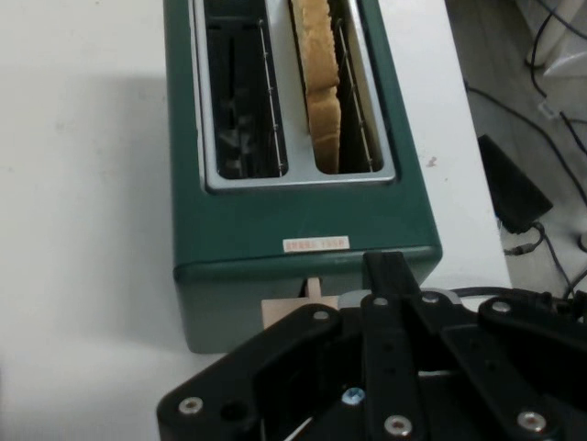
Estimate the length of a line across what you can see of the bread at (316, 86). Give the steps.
Actual span ≈ 1.7 cm
Edge pixels: (304, 88), (339, 83)
Apparent span = √((339 − 304)² + (88 − 83)²) = 35 px
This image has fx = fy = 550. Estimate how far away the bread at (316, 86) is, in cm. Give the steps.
Distance = focal length × actual span ÷ apparent span = 550 × 1.7 ÷ 35 = 26.7 cm
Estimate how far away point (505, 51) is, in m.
1.317
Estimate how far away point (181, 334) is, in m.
0.383
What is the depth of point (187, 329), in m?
0.316
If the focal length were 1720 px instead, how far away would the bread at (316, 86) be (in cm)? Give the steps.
Distance = focal length × actual span ÷ apparent span = 1720 × 1.7 ÷ 35 = 83.5 cm
